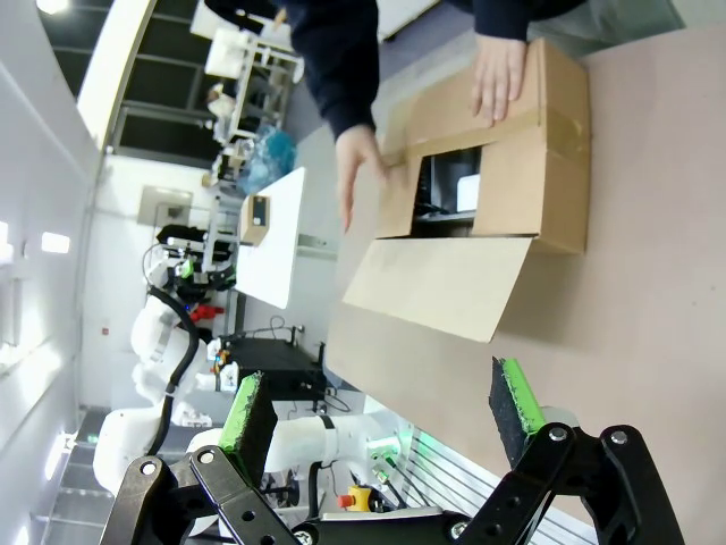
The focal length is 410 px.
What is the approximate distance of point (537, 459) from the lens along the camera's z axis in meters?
0.085

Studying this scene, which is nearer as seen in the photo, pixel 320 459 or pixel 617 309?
pixel 617 309

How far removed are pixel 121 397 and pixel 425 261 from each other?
519.7cm

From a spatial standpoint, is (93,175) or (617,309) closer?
(617,309)

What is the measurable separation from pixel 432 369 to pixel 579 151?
0.425 metres

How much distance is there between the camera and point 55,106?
2583mm

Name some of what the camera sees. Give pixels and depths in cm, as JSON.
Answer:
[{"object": "box", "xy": [562, 170], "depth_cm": 42.1}]

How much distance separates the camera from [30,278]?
2.762m

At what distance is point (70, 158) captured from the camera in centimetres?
329.6

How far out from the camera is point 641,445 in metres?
0.081

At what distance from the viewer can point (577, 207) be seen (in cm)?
44.2

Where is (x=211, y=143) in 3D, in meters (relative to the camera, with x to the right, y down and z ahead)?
(-1.908, -1.733, 4.731)

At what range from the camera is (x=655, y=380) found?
0.351 m

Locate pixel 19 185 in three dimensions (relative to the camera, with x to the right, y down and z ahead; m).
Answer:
(-2.635, -0.740, 2.305)

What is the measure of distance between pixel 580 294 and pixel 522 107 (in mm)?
232

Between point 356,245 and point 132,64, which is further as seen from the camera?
point 132,64

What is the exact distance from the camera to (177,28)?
427.8 centimetres

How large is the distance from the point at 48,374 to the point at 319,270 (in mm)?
3006
